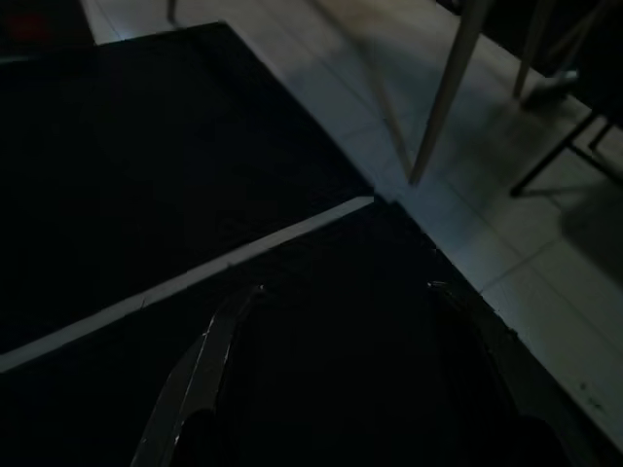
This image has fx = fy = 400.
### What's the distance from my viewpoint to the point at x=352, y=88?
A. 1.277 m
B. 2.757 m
A

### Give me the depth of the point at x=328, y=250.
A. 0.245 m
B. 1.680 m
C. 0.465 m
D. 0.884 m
D

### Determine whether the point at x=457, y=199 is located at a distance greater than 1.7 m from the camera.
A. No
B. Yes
A

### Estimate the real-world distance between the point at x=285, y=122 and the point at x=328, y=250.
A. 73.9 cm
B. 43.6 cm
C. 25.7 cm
B

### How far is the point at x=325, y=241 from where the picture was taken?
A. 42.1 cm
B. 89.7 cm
B

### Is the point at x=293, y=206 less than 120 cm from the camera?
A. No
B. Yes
B

